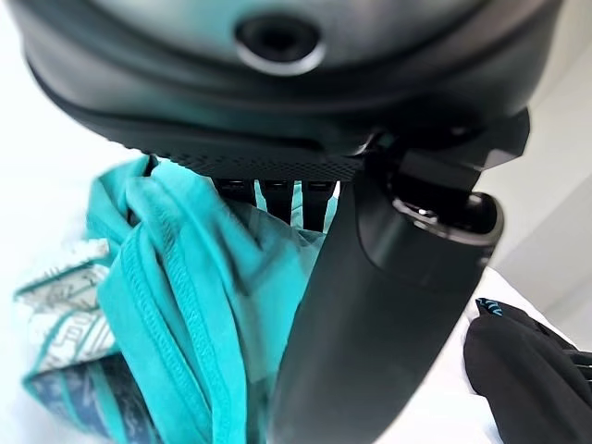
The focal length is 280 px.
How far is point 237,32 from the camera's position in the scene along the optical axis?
4.6cm

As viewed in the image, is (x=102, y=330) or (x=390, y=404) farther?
(x=102, y=330)

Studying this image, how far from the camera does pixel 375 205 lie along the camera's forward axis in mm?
61

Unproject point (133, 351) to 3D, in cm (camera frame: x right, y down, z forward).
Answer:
(-6.0, 4.1, 9.6)

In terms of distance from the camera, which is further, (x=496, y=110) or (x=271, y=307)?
(x=271, y=307)

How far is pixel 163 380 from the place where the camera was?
97 mm

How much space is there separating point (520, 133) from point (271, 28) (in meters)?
0.059

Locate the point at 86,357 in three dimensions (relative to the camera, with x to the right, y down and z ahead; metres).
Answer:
(-0.083, 0.046, 0.104)

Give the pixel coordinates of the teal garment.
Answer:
[177, 306]

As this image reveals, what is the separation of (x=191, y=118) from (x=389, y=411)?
85mm

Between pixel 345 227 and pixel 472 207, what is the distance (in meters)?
0.029

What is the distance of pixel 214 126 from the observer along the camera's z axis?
57 mm

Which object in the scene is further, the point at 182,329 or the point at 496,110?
the point at 182,329

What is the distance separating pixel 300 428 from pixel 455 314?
0.055 meters

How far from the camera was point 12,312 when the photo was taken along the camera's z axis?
0.168 m

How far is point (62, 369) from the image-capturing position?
0.341 ft

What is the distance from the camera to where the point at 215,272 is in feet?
0.336

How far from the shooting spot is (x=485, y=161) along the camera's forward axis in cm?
6.5
